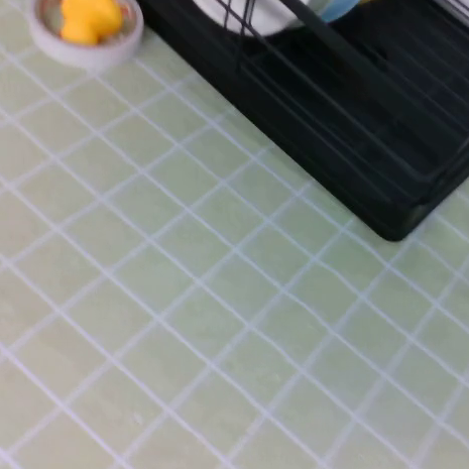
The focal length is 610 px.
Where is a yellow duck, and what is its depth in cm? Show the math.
Position in the image: (92, 14)
Edges: (64, 17), (122, 17)
Size in the image = 122 - 64 = 58 px
Actual size ≈ 4.5 cm
Depth = focal length × actual size / size in the image = 610 × 4.5 / 58 = 47.3 cm
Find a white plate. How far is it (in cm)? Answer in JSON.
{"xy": [271, 17], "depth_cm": 52.0}
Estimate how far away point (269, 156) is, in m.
0.519
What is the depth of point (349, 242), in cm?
49.5
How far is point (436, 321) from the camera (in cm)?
47.7
